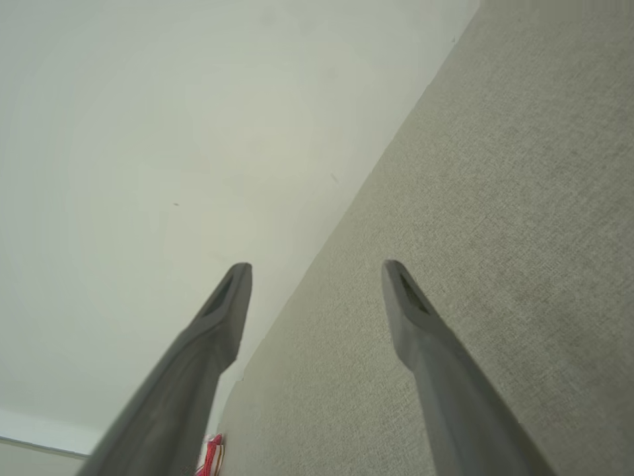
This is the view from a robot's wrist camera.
**Measured from the camera, is the surface at (345, 165) farther than the surface at (608, 168)? Yes or no?**
Yes.

**Is the surface at (436, 51) more distant from the camera than 90 centimetres? Yes or no?**
No.

**How far does the camera sit from the surface at (259, 126) (cm)? No need to be exact.**
58

**Which is at less depth: the surface at (510, 312) or the surface at (403, 348)?**
surface at (403, 348)

**Tell me the distance from the camera to the surface at (511, 293). (Unit: cm) No need to be exact.**
17

**Estimate the real-world distance between the surface at (510, 312) and the surface at (259, 126). (Unit: cm) No need to be exact.**
51

